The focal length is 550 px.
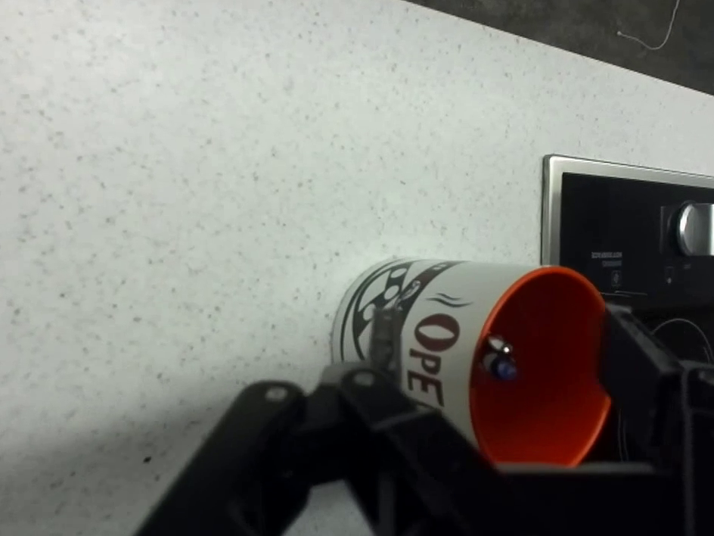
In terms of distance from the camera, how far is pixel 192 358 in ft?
0.746

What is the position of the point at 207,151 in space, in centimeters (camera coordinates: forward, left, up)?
(22.7, 5.9, 4.7)

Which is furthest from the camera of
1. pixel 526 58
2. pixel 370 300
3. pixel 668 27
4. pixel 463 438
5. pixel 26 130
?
pixel 668 27

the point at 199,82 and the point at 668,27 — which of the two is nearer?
the point at 199,82

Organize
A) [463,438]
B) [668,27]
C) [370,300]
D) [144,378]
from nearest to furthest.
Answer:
[463,438] < [144,378] < [370,300] < [668,27]

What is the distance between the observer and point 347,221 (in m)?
0.262

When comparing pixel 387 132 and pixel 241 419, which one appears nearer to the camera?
pixel 241 419

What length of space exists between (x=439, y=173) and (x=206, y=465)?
0.222m

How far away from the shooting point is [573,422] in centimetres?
21.8

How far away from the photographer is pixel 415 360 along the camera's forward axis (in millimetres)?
201

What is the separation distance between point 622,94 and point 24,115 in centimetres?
35.0

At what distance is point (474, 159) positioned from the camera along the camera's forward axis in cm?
30.3

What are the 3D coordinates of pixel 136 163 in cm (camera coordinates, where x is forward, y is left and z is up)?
(21.4, 8.2, 3.9)

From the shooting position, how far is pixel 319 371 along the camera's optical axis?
0.843 ft

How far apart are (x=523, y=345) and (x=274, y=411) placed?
0.522 feet

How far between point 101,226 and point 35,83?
52mm

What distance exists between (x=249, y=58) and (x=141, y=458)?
165mm

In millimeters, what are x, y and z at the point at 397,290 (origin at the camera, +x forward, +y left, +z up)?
(230, -17, -9)

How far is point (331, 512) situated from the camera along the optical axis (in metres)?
0.264

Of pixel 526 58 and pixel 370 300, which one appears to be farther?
pixel 526 58

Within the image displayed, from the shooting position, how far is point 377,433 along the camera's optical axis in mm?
101

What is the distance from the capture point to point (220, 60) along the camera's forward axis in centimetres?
22.8

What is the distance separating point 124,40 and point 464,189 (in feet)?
0.569
